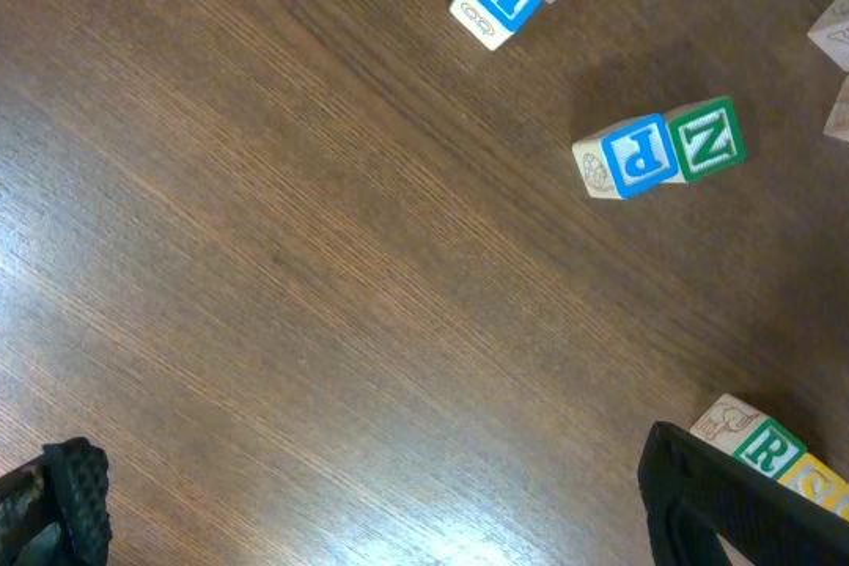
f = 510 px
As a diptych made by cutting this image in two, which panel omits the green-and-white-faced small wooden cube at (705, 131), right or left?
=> left
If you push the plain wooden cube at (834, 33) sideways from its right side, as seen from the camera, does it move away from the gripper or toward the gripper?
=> toward the gripper
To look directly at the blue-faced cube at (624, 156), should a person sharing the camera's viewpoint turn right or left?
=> right
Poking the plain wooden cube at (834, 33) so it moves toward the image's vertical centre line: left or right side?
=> right
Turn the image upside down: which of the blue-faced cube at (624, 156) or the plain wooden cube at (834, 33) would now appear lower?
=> the plain wooden cube
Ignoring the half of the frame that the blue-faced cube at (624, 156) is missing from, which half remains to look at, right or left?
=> right
